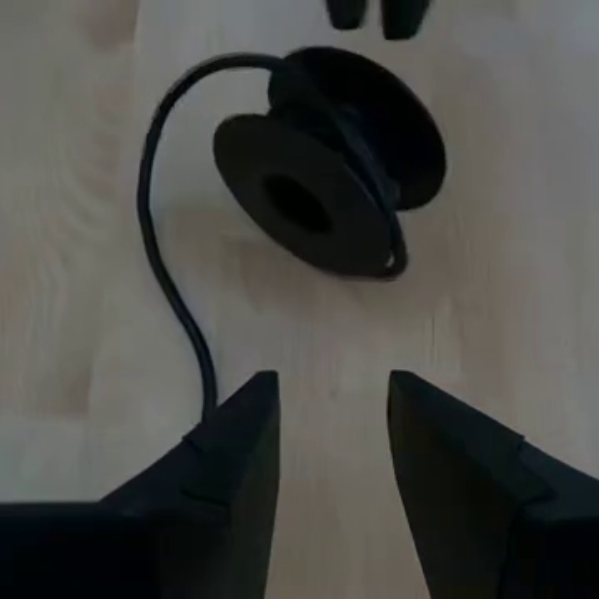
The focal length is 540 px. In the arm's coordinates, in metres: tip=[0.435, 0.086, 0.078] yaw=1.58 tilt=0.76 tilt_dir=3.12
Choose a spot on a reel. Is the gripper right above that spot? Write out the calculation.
Reel: pixel (330, 140)
Where the gripper would land: (307, 447)
Error right in the image ≈ 0.002 m
Error up in the image ≈ 0.070 m
Image right, in the arm's axes = (cos(yaw), sin(yaw)) = (cos(1.58), sin(1.58)) = (-0.009, 1.000)
Image up, in the arm's axes = (-sin(yaw), cos(yaw)) = (-1.000, -0.009)
Move = error right · image right + error up · image up = 0.002 · (-0.009, 1.000) + 0.070 · (-1.000, -0.009) = (-0.070, 0.001) m
Target = tip + move = (0.435, 0.086) + (-0.070, 0.001) = (0.365, 0.087) m
Length of the move = √((-0.070)² + 0.001²) = 0.070 m
Lined up (within 0.02 m)? 0.070 ≥ 0.02, so no
